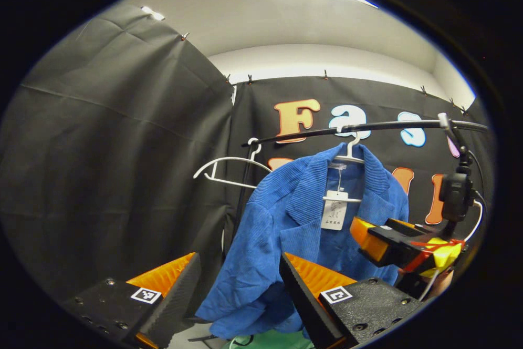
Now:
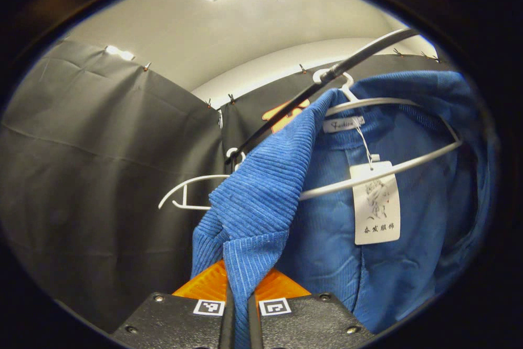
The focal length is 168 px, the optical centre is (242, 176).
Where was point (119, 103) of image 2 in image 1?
[153, 69]
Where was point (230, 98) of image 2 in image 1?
[249, 78]
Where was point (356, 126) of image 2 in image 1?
[340, 169]
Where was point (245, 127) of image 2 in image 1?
[255, 110]
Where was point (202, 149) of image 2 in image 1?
[214, 120]
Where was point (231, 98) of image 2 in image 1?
[250, 78]
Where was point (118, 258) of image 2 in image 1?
[132, 213]
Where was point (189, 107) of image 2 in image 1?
[211, 80]
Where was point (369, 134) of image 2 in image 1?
[344, 175]
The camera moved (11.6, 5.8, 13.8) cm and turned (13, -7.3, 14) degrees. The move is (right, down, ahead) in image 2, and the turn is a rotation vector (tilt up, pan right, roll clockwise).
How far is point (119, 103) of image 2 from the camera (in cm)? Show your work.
In image 1: (153, 69)
Lens distortion: too large to triangulate
Estimated depth ≈ 51.6 cm
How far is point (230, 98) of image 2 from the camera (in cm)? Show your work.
In image 1: (249, 78)
Lens distortion: too large to triangulate
Estimated depth ≈ 116.2 cm
